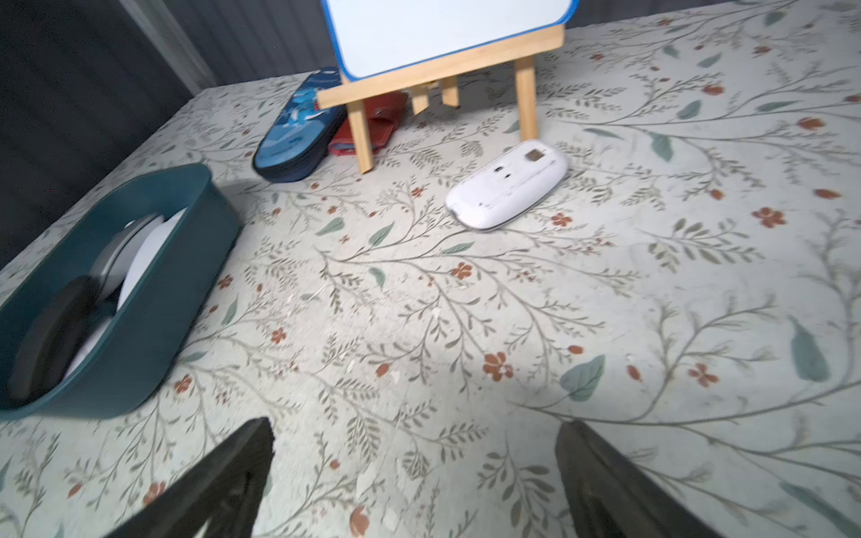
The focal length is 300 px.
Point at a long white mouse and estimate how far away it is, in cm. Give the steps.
Location: (512, 184)
Endpoints: (456, 219), (562, 152)
Size in pixels = sqrt((562 - 456)^2 + (219 - 152)^2) = 125 px
Real size: about 10.7 cm
Distance = focal length * real size / size in pixels = 300 * 10.7 / 125 = 25.7 cm
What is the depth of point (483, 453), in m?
0.175
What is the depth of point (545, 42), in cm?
24.2
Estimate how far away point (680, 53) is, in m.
0.332
